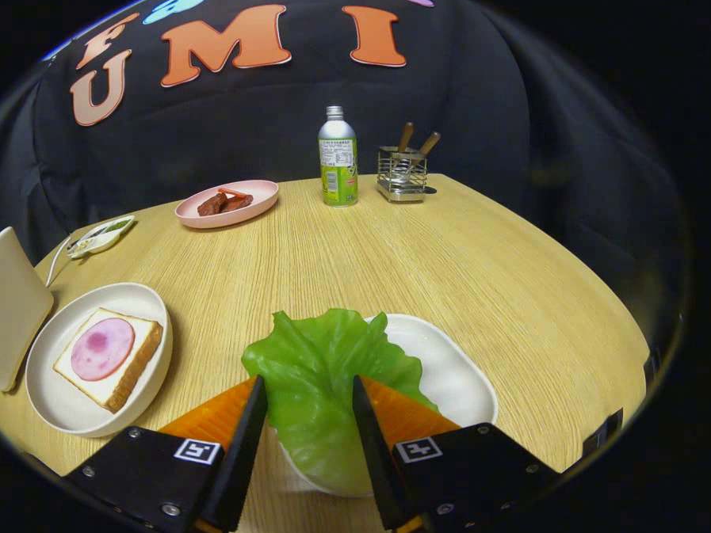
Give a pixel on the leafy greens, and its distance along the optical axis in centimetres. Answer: (323, 344), 15.8 cm
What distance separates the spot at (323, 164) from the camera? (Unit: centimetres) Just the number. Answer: 40.9
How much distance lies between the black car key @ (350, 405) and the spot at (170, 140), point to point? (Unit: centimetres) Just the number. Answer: not found
